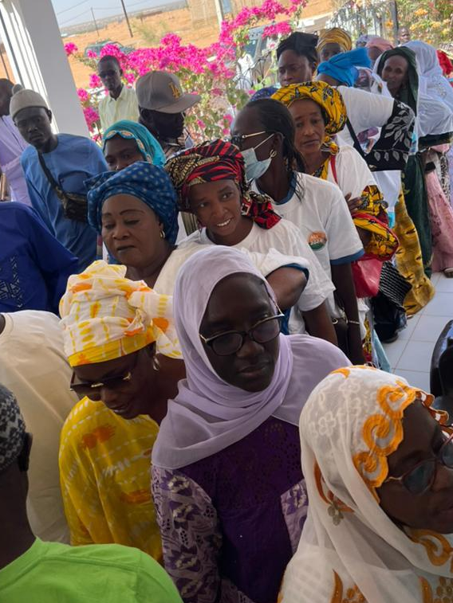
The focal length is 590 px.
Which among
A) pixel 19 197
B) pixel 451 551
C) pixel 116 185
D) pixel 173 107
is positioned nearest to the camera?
pixel 451 551

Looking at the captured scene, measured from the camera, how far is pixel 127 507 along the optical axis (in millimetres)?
1526

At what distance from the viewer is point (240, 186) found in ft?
7.15

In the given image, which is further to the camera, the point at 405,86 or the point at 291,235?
the point at 405,86

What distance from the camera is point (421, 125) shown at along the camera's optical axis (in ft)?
15.8

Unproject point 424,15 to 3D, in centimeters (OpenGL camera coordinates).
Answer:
(319, 462, -943)

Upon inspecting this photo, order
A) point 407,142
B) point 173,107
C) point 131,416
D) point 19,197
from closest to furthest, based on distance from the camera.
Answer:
point 131,416 < point 173,107 < point 407,142 < point 19,197

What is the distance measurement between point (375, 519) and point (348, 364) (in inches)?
20.2

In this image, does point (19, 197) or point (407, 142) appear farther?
point (19, 197)

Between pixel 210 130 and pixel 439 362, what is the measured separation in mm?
3151

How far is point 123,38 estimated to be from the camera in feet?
77.8

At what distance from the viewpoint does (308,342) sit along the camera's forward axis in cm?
159

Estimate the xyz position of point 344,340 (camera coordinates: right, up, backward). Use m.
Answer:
(0.50, -0.16, -2.59)

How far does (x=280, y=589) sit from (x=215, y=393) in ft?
1.44

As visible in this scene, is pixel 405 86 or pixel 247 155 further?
pixel 405 86

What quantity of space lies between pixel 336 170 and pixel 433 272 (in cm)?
262

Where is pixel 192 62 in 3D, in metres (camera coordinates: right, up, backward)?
(-0.29, 2.07, -5.00)

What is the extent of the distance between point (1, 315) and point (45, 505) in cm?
56

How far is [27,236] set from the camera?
2382mm

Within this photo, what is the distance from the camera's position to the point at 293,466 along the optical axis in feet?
4.53

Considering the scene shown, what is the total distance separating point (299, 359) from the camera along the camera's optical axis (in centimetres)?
155

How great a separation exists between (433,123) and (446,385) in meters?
3.01

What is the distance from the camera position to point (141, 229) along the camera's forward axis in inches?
80.0
